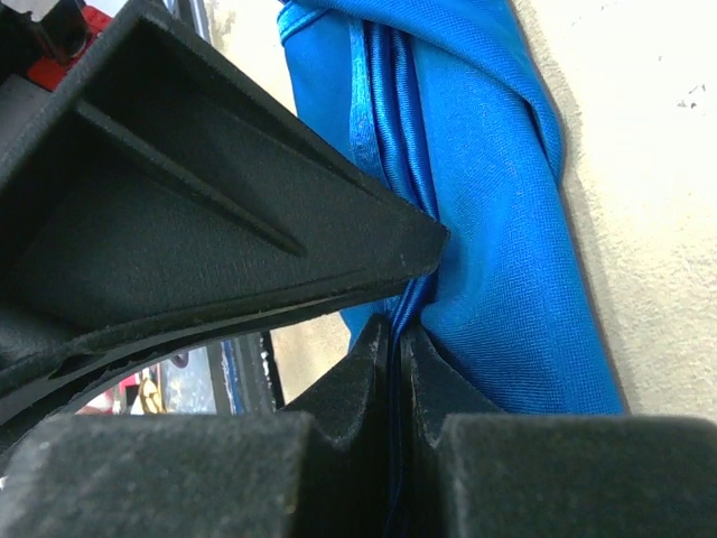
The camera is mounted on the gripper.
estimated 3D distance, the point at (378, 239) to the napkin located at (487, 168): 3.1 cm
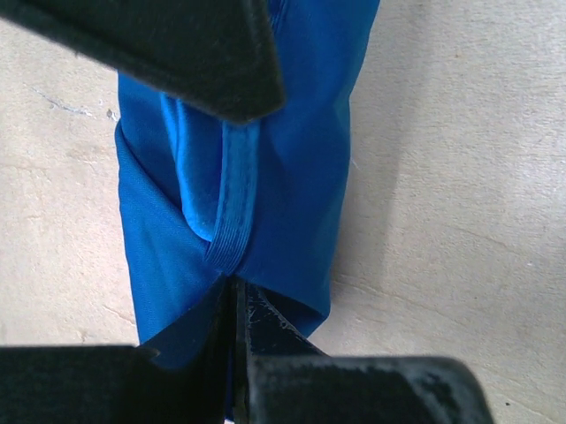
estimated 3D distance, the napkin located at (302, 159) to the point at (96, 196): 11.2 cm
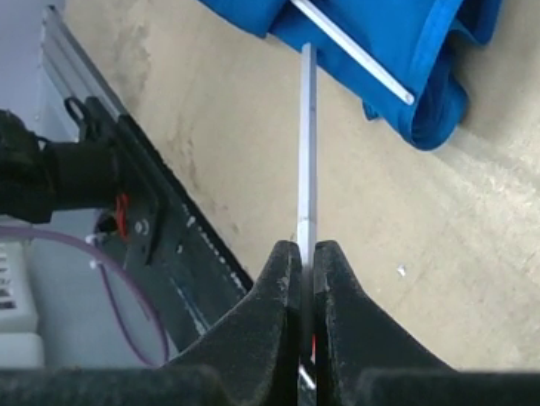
estimated 3D distance, the point at (292, 54) to the point at (306, 14): 7.1 cm
